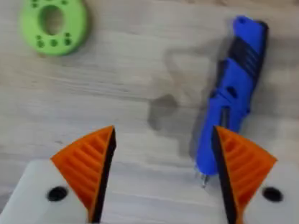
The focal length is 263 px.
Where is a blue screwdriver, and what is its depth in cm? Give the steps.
Position in the image: (233, 85)
Edges: (208, 176), (253, 19)
Apparent span = √((253 - 208)² + (176 - 19)²) = 163 px
Physical span ≈ 20.0 cm
Depth = focal length · physical span / apparent span = 263 · 20.0 / 163 = 32.3 cm
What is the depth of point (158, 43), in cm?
35.5
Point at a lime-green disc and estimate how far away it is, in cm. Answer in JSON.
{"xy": [54, 26], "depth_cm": 36.1}
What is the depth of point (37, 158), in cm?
40.8
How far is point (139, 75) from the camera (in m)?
0.366
